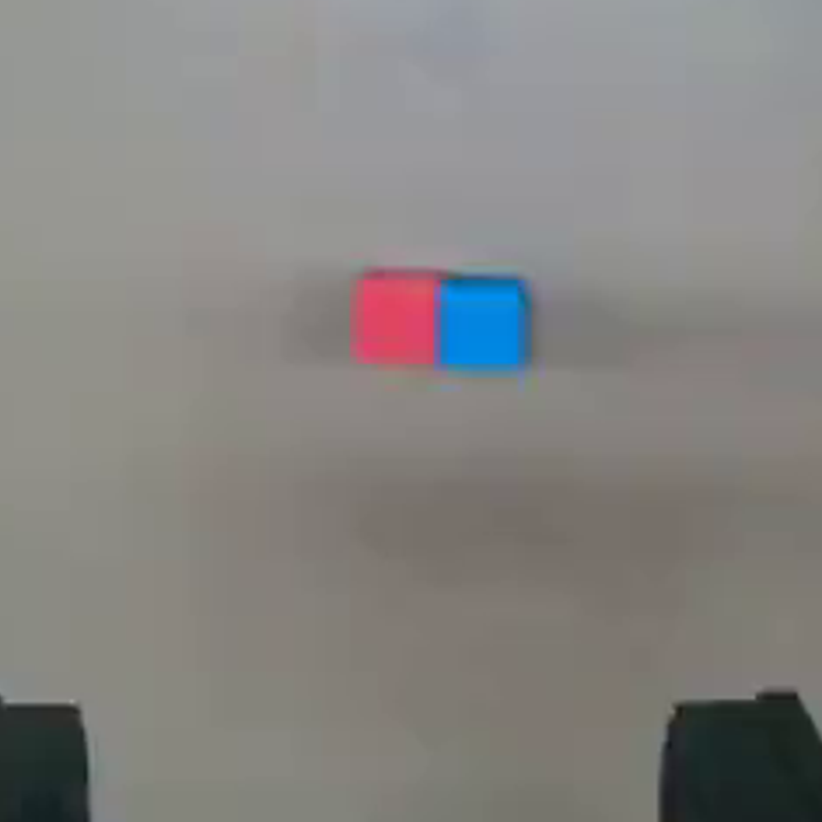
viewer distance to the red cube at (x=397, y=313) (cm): 57.0
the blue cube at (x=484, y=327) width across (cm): 3.8
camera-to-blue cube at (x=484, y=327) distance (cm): 56.8
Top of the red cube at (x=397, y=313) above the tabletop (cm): 3.5
